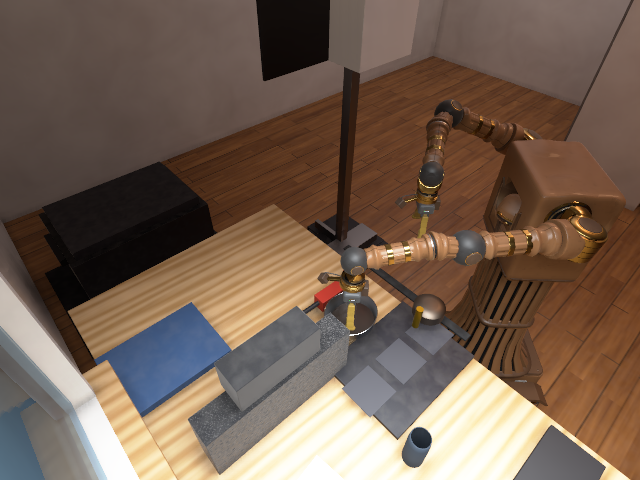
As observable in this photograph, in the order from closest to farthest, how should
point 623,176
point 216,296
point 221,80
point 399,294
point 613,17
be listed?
point 216,296, point 399,294, point 623,176, point 221,80, point 613,17

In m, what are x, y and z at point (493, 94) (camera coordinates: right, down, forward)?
(1.838, -1.542, 4.321)

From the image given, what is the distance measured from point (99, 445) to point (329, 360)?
1.903 ft

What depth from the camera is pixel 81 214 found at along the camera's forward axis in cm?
202.8

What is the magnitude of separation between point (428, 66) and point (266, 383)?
4810 mm

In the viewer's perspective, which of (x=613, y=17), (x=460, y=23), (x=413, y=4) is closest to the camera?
(x=413, y=4)

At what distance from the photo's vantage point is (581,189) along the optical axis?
44.68 inches

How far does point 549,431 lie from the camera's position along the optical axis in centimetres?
107.0

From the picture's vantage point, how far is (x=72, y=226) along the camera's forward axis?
1964 mm

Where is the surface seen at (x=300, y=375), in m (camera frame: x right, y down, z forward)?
(-0.049, 0.339, 1.020)

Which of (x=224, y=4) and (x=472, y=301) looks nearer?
(x=472, y=301)

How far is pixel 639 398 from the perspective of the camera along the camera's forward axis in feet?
6.327

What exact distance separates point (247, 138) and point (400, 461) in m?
3.076

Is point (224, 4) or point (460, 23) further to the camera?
point (460, 23)

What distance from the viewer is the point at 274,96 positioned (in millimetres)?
3758

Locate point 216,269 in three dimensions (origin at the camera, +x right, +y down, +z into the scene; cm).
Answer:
(-37.9, 10.8, 149.5)

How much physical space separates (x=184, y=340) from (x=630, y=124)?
3.065 m

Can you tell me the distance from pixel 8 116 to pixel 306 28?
6.472 ft

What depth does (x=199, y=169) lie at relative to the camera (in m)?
3.251

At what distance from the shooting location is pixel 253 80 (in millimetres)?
3512

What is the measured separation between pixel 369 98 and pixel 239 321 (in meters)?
3.449

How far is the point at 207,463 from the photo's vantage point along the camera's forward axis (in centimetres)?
102.4

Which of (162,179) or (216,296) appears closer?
(216,296)
